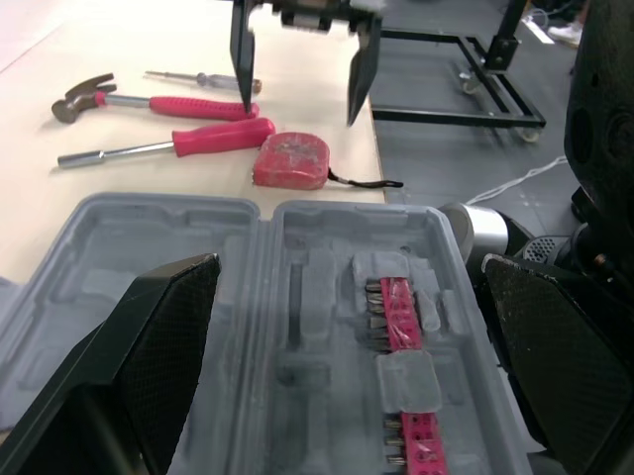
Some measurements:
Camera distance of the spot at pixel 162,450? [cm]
Approx. 6.7cm.

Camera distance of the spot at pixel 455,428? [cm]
Approx. 18.4cm.

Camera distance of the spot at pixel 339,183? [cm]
Approx. 32.0cm.

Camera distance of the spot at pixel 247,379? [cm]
Approx. 18.7cm.

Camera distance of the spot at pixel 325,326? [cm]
Approx. 21.3cm.

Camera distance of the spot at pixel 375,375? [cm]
Approx. 19.9cm.

